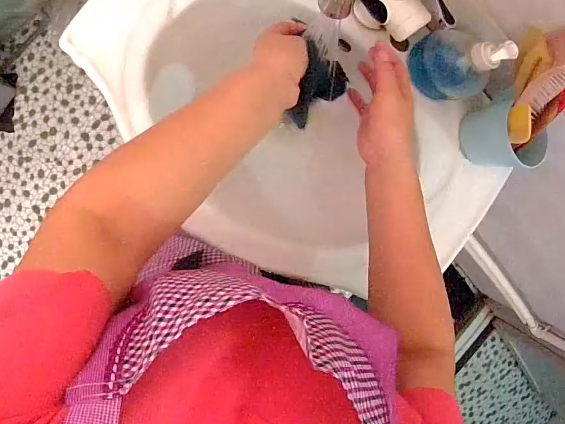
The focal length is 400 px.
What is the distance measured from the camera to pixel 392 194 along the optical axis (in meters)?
0.38

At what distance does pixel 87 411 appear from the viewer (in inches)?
5.83

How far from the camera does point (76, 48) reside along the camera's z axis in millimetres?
436

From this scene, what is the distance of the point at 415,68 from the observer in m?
0.48

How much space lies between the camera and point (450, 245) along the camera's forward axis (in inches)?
21.52

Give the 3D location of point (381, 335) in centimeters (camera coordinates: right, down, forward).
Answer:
(8.5, 9.8, 31.1)

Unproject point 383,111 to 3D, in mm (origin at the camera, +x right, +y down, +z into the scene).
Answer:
(107, -103, 390)

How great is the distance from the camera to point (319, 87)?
526 millimetres

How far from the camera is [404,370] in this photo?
307mm

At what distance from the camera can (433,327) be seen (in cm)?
34.5

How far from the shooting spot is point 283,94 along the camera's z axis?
0.36 metres

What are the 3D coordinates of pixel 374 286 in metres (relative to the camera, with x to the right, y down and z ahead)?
(0.097, 0.073, 0.395)
